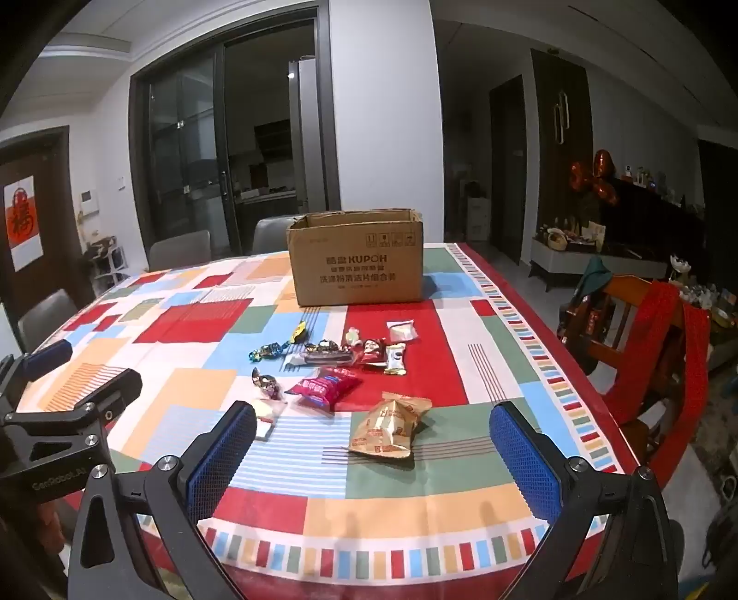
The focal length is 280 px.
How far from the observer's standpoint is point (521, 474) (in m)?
0.076

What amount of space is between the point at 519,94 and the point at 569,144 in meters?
0.770

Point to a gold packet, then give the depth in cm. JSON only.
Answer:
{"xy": [392, 425], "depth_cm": 24.1}

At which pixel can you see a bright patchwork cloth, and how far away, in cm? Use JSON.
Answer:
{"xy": [461, 369], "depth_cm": 34.9}

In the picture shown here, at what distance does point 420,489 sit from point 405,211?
1.681 ft

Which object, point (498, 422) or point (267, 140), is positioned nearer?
point (498, 422)

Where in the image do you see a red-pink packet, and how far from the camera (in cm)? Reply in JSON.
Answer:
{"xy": [323, 388], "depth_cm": 29.8}

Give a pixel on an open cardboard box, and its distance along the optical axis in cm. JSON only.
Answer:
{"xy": [355, 261], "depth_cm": 47.6}

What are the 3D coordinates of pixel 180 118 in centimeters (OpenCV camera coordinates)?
(-133.2, -137.8, 124.8)

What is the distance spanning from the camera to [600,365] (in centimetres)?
126.6

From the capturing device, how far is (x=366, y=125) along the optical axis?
1293mm

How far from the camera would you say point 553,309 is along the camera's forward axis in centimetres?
188.3

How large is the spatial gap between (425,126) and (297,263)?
51.99 inches

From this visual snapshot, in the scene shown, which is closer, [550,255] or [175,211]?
[175,211]

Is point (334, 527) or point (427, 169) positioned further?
point (427, 169)

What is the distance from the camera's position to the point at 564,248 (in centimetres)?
191.6

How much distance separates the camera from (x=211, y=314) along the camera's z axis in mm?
530

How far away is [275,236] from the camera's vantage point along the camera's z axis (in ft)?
3.091

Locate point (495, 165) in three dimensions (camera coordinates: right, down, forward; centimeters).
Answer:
(153.4, -191.6, 296.4)

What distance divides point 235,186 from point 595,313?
4246 mm

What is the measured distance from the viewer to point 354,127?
1.300m
